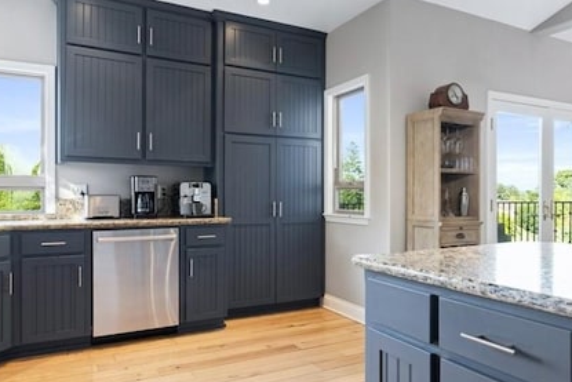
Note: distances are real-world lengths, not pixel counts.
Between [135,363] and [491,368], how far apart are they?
255 centimetres

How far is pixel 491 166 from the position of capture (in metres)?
4.20

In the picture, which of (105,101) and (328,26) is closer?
(105,101)

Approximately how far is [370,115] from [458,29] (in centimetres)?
114

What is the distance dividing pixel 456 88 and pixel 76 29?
3068 mm

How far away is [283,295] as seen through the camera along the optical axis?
4.29 metres

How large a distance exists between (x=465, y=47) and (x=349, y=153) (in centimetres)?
141

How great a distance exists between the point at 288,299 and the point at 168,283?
1.25 metres

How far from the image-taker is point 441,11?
12.8 ft

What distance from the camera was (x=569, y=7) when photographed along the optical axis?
425 centimetres

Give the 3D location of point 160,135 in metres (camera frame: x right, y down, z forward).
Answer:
(-1.07, -0.47, 3.87)

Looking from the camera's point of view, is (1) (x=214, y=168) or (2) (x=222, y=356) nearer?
(2) (x=222, y=356)

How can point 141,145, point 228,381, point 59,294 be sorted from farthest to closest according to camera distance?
point 141,145
point 59,294
point 228,381

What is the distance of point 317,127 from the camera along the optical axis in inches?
176

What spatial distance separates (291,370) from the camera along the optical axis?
2.90 meters

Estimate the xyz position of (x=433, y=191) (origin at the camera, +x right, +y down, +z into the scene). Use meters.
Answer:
(1.14, 0.00, 3.47)

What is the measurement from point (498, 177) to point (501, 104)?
70cm

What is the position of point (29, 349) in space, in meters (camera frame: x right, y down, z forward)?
(-1.80, 1.11, 3.16)

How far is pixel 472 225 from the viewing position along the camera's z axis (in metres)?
3.63

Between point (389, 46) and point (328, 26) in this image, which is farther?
point (328, 26)

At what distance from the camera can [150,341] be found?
3492 millimetres

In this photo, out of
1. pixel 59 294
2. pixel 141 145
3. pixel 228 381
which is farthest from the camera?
pixel 141 145

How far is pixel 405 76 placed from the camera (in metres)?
3.73
